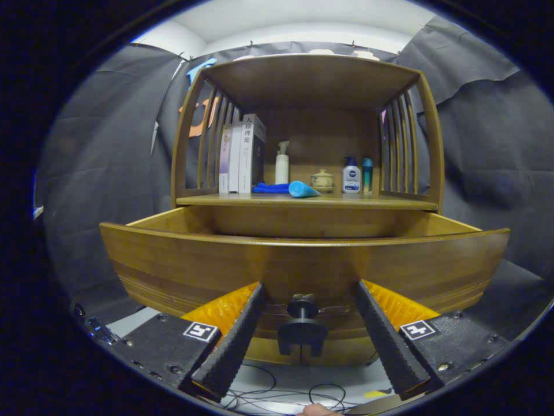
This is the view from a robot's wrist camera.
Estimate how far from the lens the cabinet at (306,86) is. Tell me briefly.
The camera sees the cabinet at (306,86) at a depth of 17.0 in.

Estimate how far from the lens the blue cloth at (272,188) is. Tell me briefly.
The camera sees the blue cloth at (272,188) at a depth of 20.2 in.

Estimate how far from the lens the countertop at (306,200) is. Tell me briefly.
The camera sees the countertop at (306,200) at a depth of 11.8 in.

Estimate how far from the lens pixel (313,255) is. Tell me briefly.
The camera sees pixel (313,255) at a depth of 5.0 in.

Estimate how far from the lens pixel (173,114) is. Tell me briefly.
The camera sees pixel (173,114) at a depth of 38.9 in.

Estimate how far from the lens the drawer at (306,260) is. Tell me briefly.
The camera sees the drawer at (306,260) at a depth of 5.1 in.

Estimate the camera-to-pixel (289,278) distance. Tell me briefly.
The distance from the camera to pixel (289,278) is 5.3 in.

